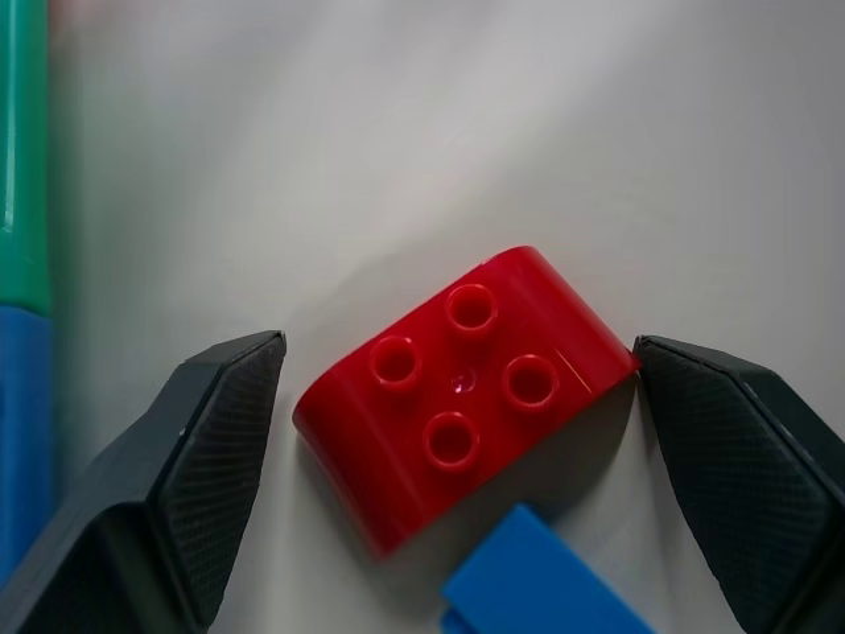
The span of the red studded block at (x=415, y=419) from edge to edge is 0.031m.
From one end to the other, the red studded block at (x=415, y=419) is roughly 0.056m.
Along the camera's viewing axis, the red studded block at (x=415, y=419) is 0.089m out.
